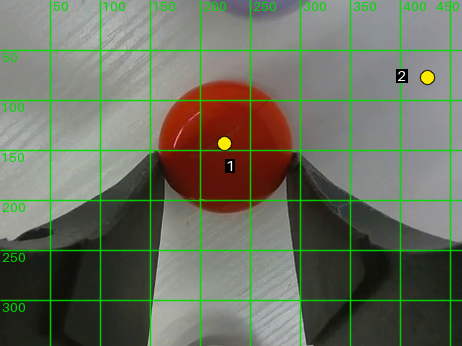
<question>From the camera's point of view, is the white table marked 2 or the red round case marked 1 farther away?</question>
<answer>The white table sits farther back.</answer>
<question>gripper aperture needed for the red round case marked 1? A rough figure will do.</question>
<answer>Maybe 5 centimeters.</answer>
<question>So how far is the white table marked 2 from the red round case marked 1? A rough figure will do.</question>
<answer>Best guess: 9 centimeters.</answer>
